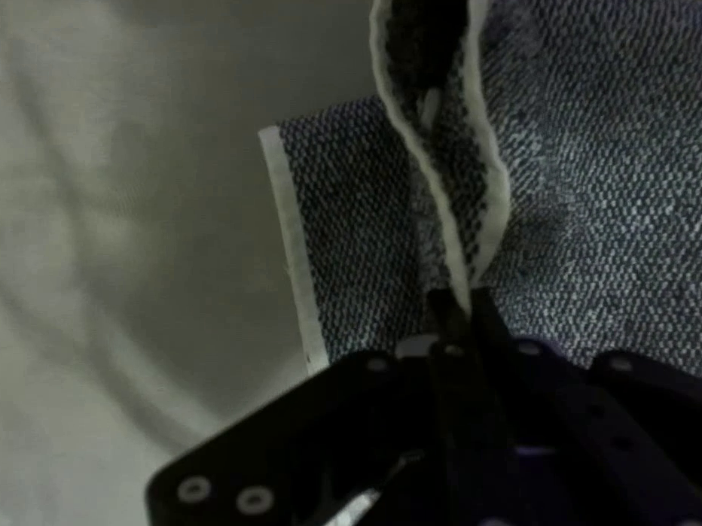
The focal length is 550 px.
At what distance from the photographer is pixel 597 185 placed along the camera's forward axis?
197 mm

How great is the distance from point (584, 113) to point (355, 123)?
3.27 inches

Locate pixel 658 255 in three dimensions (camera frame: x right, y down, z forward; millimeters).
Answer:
(111, -3, 197)

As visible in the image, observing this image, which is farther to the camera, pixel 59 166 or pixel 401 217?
pixel 59 166

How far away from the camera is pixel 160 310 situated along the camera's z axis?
0.238m

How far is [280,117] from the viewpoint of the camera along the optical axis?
0.237 m

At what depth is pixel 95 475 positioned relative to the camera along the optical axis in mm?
237

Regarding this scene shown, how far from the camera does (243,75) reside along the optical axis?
23.7 centimetres

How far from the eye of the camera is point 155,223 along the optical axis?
9.35 inches

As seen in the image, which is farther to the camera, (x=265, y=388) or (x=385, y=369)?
(x=265, y=388)

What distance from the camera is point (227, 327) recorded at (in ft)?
0.783

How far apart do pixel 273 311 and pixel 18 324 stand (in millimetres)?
108

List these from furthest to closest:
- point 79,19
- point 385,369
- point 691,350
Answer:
point 79,19 → point 691,350 → point 385,369

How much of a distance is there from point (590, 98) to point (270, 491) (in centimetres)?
17.7

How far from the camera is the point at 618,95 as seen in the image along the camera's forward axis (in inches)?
7.79

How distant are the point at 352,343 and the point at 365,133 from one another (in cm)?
7.9

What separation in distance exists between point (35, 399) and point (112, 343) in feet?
0.133

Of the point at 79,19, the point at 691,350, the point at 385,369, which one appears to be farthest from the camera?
the point at 79,19

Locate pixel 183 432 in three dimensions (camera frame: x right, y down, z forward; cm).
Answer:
(-7.2, 7.3, 23.8)

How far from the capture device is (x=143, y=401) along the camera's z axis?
23.8 centimetres

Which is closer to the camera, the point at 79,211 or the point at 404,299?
the point at 404,299

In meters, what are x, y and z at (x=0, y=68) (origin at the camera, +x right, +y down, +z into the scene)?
(-0.148, -0.082, 0.237)

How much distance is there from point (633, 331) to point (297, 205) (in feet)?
0.429
